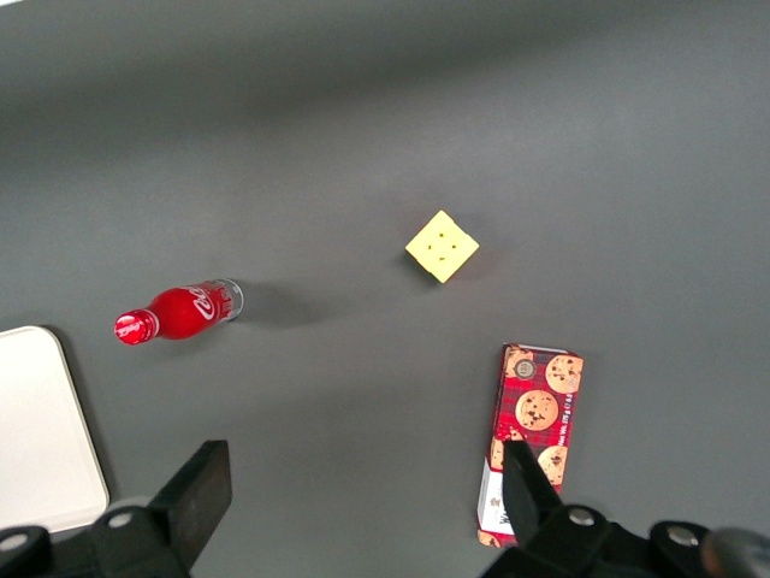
Is it a move to the right to line the TCP up with the bottle? Yes or no?
No
Along the tool's pointing axis, how far past the tip is the bottle? Measure in inches.
~11.3 inches
